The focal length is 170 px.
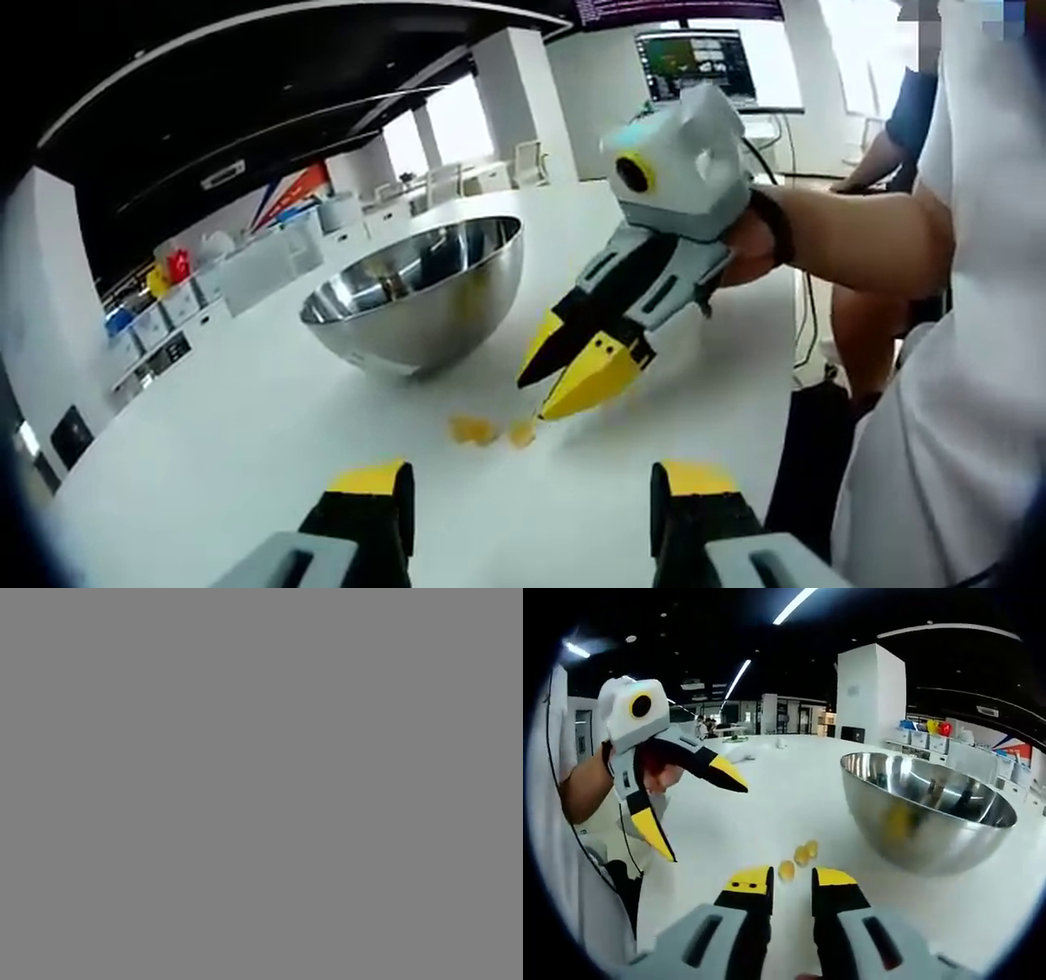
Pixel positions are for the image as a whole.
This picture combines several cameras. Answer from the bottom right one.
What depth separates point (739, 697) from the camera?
570.1 centimetres

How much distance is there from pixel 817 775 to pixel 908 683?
16.571 ft

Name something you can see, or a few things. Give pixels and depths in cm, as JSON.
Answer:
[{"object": "white pillar", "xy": [871, 694], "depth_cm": 231.3}, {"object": "stainless steel bowl", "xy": [924, 809], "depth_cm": 6.3}]

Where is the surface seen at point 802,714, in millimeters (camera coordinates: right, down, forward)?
(382, -2507, 5792)

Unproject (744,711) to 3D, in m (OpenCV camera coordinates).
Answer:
(-1.751, -2.733, 5.833)

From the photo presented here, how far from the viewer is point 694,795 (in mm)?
277

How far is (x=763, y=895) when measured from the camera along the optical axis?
0.069 m

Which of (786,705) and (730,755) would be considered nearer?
(730,755)

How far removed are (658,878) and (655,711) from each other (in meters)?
0.158

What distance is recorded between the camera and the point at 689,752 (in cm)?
14.8

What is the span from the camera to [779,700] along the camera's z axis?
5.558 meters

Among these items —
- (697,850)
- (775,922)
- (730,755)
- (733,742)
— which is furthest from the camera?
(733,742)

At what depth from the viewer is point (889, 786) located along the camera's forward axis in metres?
0.181

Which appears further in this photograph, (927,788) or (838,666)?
(838,666)

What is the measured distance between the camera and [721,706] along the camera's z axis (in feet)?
18.569

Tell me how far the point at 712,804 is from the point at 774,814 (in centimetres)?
10.3

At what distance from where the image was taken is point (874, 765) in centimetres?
18.8

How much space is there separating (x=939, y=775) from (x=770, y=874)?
0.734 ft
